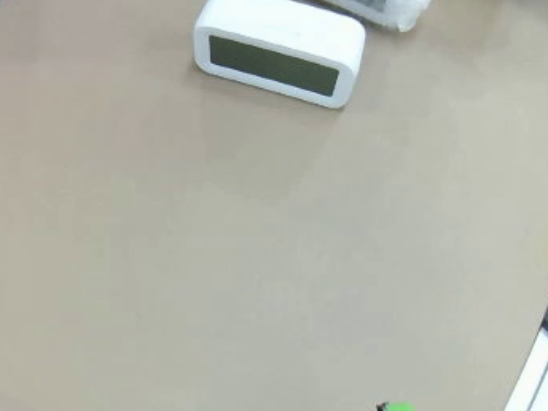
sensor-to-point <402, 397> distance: 42.1 centimeters.
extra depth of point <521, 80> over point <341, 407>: 12.6 centimeters.
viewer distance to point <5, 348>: 40.4 centimeters.
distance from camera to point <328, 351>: 42.9 centimeters.
